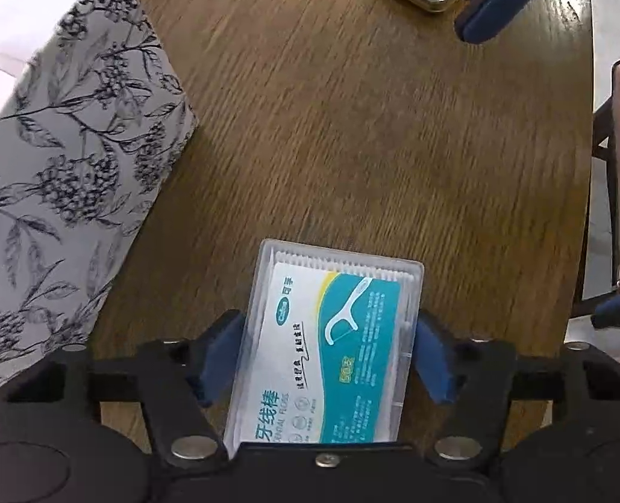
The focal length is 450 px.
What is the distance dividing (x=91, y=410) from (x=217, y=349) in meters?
0.052

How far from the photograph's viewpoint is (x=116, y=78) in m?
0.130

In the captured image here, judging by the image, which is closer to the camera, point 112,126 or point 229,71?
point 112,126

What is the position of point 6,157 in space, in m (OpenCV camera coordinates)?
(-0.082, -0.023, 0.100)

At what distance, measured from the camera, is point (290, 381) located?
14.2 cm

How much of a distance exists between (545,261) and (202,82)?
18.2 centimetres

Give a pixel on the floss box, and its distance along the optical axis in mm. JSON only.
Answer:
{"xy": [330, 347], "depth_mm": 144}

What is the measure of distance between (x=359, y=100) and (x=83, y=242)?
0.135m

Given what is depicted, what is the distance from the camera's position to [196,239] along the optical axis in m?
0.187

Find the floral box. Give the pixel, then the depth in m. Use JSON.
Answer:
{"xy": [33, 148], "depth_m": 0.108}

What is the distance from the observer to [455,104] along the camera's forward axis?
0.197 meters

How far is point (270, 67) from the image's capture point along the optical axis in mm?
207

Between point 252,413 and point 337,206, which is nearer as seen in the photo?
point 252,413

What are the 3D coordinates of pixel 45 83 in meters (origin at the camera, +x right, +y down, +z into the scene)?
(-0.073, -0.044, 0.102)

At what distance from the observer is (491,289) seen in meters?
0.176

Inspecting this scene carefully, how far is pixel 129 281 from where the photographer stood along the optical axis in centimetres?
18.3

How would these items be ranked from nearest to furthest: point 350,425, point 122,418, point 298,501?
point 298,501, point 350,425, point 122,418

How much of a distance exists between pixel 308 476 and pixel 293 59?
0.197 meters

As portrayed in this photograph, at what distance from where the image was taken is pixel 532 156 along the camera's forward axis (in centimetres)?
18.9
